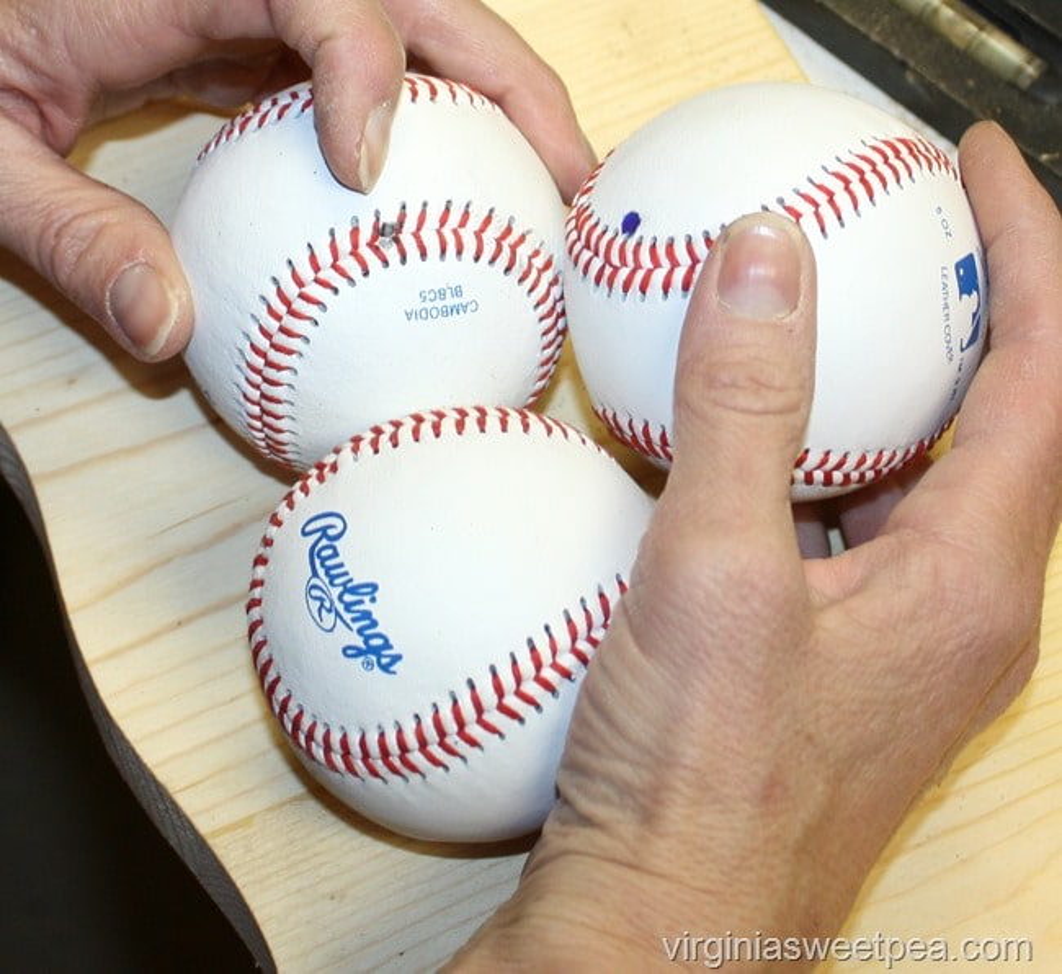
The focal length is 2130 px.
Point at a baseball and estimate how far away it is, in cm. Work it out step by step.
Position in the image: (443, 613)
Endpoints: (368, 816), (515, 411)
Size in the image = sqrt((515 - 368)^2 + (816 - 411)^2) = 431 px
True size: about 7.3 cm
Distance = focal length * true size / size in the image = 2130 * 7.3 / 431 = 36.1 cm
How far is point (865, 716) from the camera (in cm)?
34.7
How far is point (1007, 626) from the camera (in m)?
0.36
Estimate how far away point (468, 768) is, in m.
0.36
